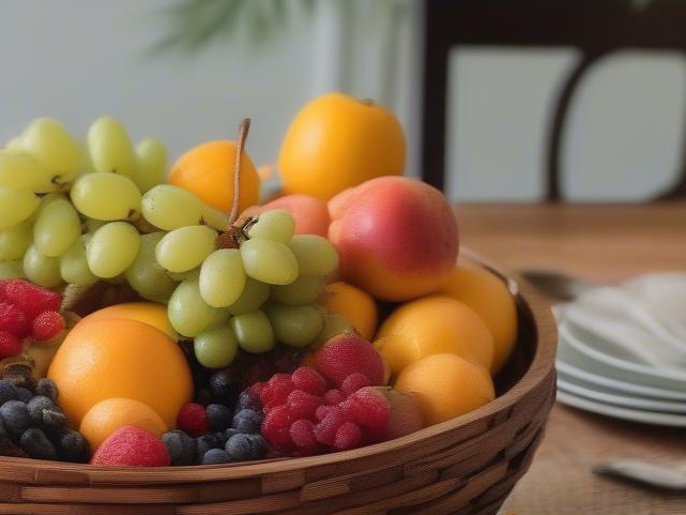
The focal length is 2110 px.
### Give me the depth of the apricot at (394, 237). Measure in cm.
99.1

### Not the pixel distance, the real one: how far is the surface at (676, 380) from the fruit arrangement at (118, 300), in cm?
35.4

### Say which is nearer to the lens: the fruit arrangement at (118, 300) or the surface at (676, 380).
fruit arrangement at (118, 300)

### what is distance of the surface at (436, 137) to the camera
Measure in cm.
202.3

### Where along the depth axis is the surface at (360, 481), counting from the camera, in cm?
81.8

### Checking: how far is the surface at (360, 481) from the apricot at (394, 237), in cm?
20.5

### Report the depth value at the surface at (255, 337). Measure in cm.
94.0

